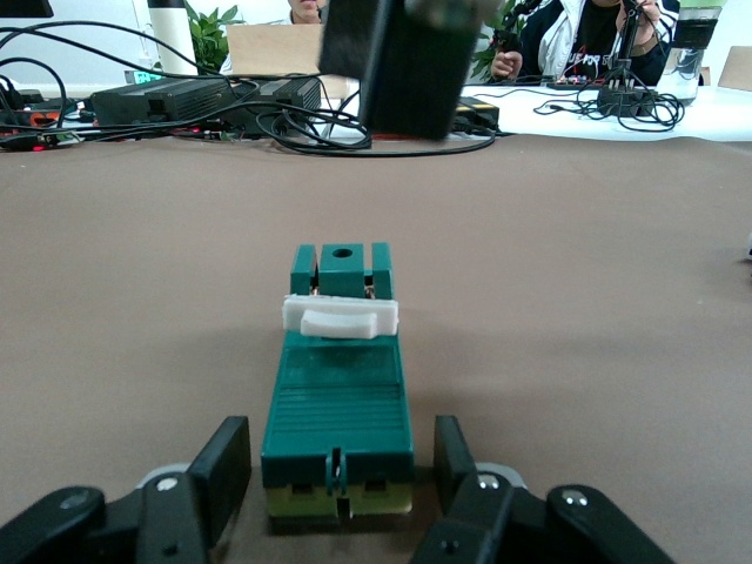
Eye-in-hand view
What's the span of the white lever near (342, 319) along its longest direction? 1.5 inches
What is the distance between the camera and the white lever near (342, 319)? 5.8 inches
